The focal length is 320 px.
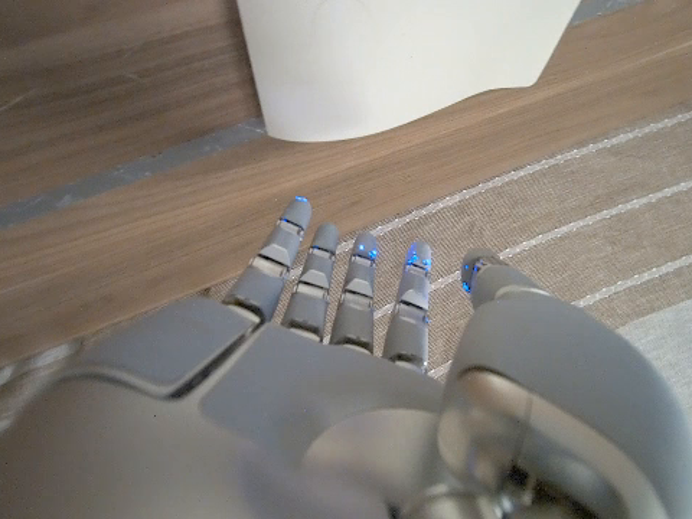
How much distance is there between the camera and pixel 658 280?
17.97 inches

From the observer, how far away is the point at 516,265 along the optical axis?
1.566 ft

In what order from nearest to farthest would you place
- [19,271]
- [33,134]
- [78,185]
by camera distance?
[33,134]
[78,185]
[19,271]

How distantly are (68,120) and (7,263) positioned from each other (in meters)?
0.162

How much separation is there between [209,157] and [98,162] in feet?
0.209

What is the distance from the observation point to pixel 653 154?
1.655 feet

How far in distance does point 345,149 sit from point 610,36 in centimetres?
27.0

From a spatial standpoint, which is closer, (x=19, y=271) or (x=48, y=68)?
(x=48, y=68)

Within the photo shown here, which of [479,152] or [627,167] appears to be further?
[627,167]

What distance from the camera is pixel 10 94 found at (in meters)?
0.175

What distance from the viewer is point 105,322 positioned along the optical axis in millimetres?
456

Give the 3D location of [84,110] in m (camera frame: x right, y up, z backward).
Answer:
(-0.138, 0.073, -0.192)

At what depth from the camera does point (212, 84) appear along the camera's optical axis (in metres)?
0.202

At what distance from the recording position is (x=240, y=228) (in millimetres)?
362

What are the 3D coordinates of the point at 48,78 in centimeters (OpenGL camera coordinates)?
(-13.9, 7.9, -17.3)

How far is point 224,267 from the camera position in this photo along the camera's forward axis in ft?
1.430

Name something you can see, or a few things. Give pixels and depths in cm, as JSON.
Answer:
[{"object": "file", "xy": [398, 59], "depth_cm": 22.4}]

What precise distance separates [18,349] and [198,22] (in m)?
0.463
